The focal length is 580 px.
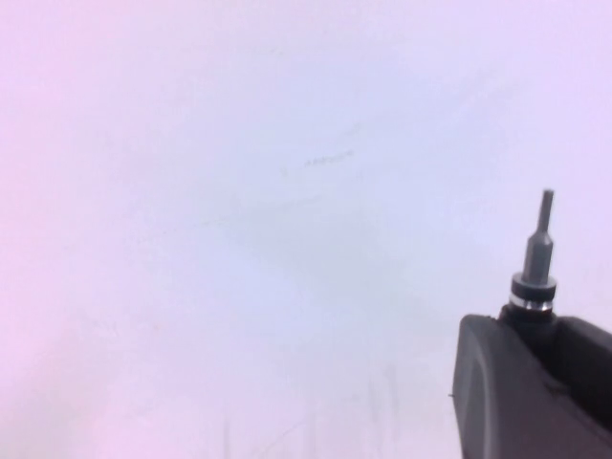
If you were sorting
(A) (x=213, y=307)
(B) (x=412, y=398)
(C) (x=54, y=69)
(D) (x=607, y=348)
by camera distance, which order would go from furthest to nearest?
(B) (x=412, y=398) → (A) (x=213, y=307) → (C) (x=54, y=69) → (D) (x=607, y=348)

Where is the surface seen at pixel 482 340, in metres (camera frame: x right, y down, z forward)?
(0.030, 0.017, 0.098)

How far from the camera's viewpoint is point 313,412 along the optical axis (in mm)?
337

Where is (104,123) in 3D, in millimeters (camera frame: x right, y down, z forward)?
(-87, -52, 257)

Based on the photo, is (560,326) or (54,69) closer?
(560,326)

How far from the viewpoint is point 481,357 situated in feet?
0.304

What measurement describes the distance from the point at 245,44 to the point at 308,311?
0.140m

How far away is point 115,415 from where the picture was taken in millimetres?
277

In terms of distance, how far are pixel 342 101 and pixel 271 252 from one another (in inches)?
3.25

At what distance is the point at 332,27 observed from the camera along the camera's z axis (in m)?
0.275

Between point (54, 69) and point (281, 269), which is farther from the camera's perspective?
point (281, 269)

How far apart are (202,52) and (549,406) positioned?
0.229 meters

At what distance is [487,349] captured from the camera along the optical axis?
3.70 inches

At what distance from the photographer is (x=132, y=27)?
25.7 centimetres

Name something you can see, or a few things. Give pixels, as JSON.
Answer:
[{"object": "driver", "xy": [537, 257]}]

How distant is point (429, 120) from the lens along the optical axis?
29.1 centimetres

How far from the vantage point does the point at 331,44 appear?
276 mm

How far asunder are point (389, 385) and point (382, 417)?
0.072 feet
